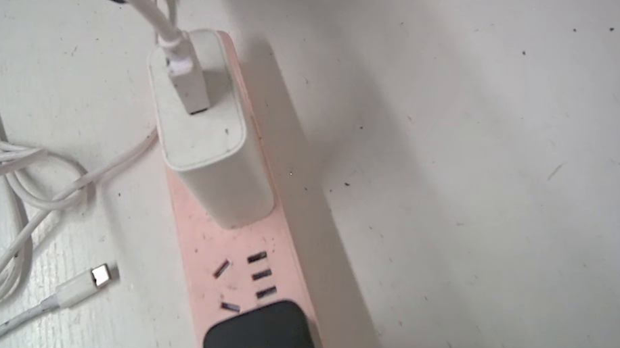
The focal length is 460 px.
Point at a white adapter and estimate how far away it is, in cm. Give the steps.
Position in the image: (208, 142)
Endpoints: (162, 145), (250, 118)
Apparent span = sqrt((250 - 162)^2 + (145 - 118)^2) = 92 px
Actual span: about 2.7 cm
Depth = focal length * actual span / apparent span = 460 * 2.7 / 92 = 13.5 cm
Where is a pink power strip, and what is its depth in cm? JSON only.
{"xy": [239, 265], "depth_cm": 17.5}
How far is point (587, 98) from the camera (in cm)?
21.3
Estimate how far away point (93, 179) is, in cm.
22.5
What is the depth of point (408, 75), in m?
0.231
